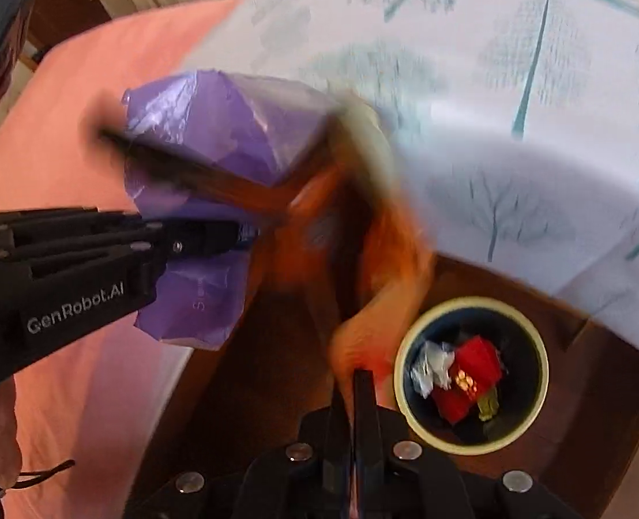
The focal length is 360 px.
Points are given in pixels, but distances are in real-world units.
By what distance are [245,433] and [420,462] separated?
809mm

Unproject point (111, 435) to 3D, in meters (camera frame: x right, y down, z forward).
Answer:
(-0.283, 0.224, 0.367)

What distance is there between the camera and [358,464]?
7.0 cm

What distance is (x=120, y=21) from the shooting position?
772mm

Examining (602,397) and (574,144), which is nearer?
(574,144)

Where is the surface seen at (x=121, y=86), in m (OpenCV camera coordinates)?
(-0.378, -0.328, 0.530)

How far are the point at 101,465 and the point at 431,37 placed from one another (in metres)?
0.570

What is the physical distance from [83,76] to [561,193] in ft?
3.343

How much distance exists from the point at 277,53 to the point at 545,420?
0.776m

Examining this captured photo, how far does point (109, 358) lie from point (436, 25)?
1.550 ft

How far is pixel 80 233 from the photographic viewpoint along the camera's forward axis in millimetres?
135

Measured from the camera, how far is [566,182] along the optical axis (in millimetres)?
132

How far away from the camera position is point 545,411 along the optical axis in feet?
1.887

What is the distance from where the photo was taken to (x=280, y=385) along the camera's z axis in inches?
30.58

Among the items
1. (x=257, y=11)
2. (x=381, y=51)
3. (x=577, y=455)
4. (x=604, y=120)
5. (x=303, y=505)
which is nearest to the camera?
(x=303, y=505)

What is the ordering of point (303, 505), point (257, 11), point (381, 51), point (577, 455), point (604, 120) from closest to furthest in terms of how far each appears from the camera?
point (303, 505) < point (604, 120) < point (381, 51) < point (257, 11) < point (577, 455)

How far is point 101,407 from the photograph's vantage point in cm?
36.6

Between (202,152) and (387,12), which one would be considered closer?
(202,152)

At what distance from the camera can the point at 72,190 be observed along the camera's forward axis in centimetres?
46.6

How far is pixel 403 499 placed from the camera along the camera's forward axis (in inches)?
2.38

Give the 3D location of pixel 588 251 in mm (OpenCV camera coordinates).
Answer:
(154, -7, 161)

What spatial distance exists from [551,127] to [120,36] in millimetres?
1002

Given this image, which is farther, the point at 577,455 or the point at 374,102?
the point at 577,455
